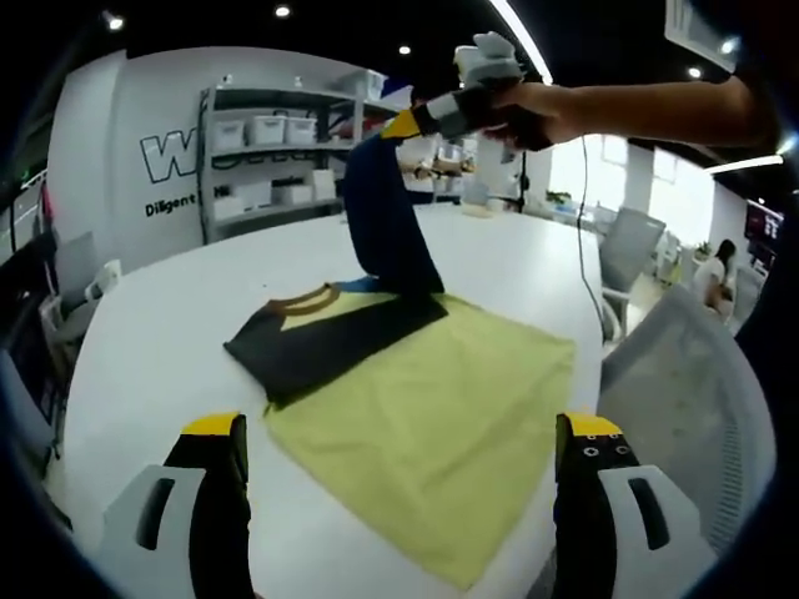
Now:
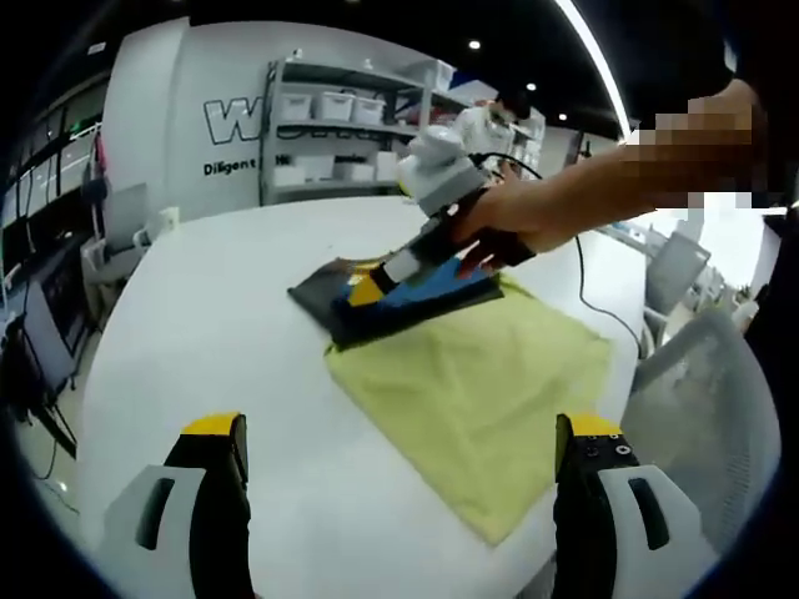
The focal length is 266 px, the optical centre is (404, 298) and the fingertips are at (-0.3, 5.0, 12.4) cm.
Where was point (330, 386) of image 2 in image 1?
[272, 451]
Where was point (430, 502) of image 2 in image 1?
[390, 558]
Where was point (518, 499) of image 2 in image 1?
[486, 540]
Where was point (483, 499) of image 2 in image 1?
[447, 548]
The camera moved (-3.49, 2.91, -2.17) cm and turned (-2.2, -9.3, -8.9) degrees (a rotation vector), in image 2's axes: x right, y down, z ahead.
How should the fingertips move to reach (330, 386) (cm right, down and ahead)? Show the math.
Match in image 1: (272, 451)
Lens distortion: too large to triangulate
Estimated depth ≈ 23.4 cm
Right of the camera ≈ -7.0 cm
Down from the camera ≈ 8.2 cm
From the fingertips = (right, down, depth) - fingertips = (-7.0, 8.2, 23.4) - (-0.3, 5.0, 12.4) = (-6.7, 3.2, 11.0) cm
Between the fingers? no
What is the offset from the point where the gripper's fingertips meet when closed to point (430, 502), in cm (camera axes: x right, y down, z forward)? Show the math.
Match in image 1: (390, 558)
Lens distortion: too large to triangulate
Estimated depth ≈ 14.7 cm
Right of the camera ≈ 1.8 cm
Down from the camera ≈ 14.4 cm
From the fingertips = (right, down, depth) - fingertips = (1.8, 14.4, 14.7) - (-0.3, 5.0, 12.4) = (2.1, 9.4, 2.3) cm
Between the fingers? no
